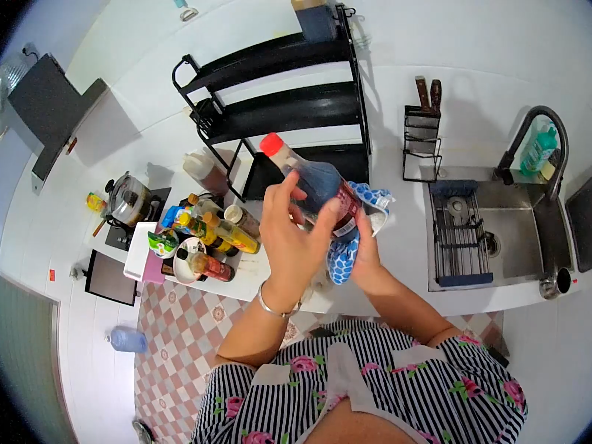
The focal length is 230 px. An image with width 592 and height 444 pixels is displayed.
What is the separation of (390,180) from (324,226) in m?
0.61

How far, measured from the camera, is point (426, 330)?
1.091 feet

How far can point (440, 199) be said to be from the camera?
2.277 feet

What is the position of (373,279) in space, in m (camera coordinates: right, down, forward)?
(0.132, 0.101, 0.369)

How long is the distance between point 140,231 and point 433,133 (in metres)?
1.25

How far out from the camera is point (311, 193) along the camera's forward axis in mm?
312

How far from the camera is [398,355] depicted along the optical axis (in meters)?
0.26

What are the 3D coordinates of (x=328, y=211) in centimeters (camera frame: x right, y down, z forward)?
(3.6, -1.2, 25.2)

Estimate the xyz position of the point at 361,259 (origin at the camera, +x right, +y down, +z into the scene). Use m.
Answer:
(0.109, 0.063, 0.365)

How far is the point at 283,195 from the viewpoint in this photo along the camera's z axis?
26.6 cm

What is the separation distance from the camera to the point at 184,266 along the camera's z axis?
773 mm

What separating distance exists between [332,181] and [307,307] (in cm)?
46.6

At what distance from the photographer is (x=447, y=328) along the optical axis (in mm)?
326

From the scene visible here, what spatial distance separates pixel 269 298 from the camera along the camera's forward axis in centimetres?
28.2

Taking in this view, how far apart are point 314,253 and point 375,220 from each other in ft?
0.49

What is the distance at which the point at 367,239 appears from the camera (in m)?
0.35
